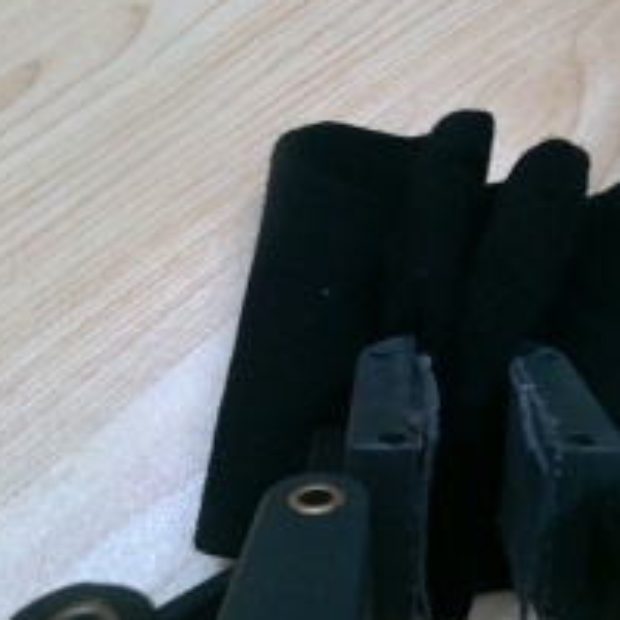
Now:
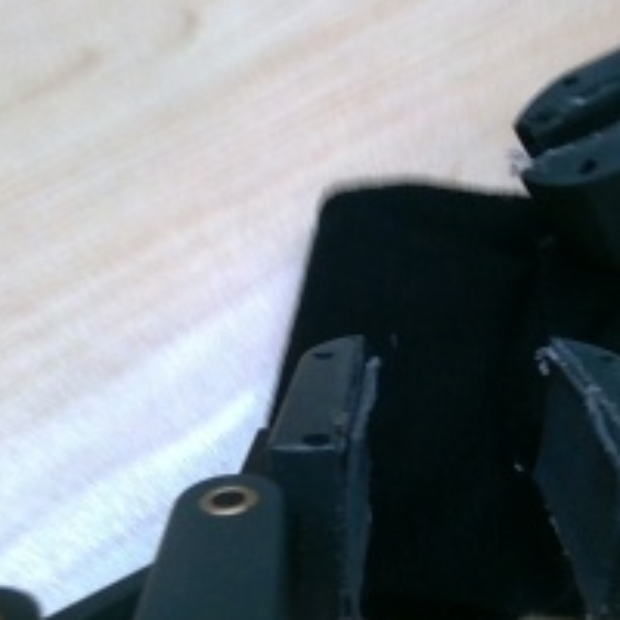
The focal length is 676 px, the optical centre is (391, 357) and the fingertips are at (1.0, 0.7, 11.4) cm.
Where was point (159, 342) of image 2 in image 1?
[143, 385]
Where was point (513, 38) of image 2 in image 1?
out of view
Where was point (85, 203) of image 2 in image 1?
[43, 233]
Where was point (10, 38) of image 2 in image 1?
out of view
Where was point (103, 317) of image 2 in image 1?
[77, 363]
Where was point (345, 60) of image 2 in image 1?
[312, 32]
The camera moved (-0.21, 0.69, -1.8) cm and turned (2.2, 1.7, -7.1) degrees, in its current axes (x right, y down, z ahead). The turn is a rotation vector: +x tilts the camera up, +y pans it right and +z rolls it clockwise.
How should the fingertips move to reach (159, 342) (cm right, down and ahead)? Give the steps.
Match in image 1: (143, 385)
Lens distortion: small
Without the rotation = (143, 385) rotated by (-2.2, -1.7, 7.1) degrees = (116, 379)
Disparity in x = 116 - 159 = -43 px
Pixels from centre = 116 - 391 = -275 px
Depth = (focal length × move right - pixels from centre × move ahead) / disparity = (676 × (-0.21) - (-275) × (-1.8)) / (-43) = (-141.96 - 495) / (-43) = -636.96 / (-43) = 14.8 cm
Right of the camera = (x - centre x) × depth / focal length = (159 - 391) × 14.8 / 676 = -5.1 cm
Down from the camera = (y - centre y) × depth / focal length = (342 - 357) × 14.8 / 676 = -0.3 cm
From the fingertips = (right, down, depth) - fingertips = (-5.1, -0.3, 14.8) - (1.0, 0.7, 11.4) = (-6.1, -1.0, 3.4) cm
If I closed now, would that point be between the fingertips? no
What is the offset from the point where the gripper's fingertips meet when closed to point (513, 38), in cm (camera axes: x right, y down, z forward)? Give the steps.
Match in image 1: out of view, so can't triangulate
Estimated depth ≈ 21.7 cm
Right of the camera = (x - centre x) × depth / focal length = (513 - 391) × 21.7 / 676 = 3.9 cm
Down from the camera = (y - centre y) × depth / focal length = (38 - 357) × 21.7 / 676 = -10.2 cm
From the fingertips = (right, down, depth) - fingertips = (3.9, -10.2, 21.7) - (1.0, 0.7, 11.4) = (2.9, -10.9, 10.3) cm
If I closed now, would that point be between the fingertips? no
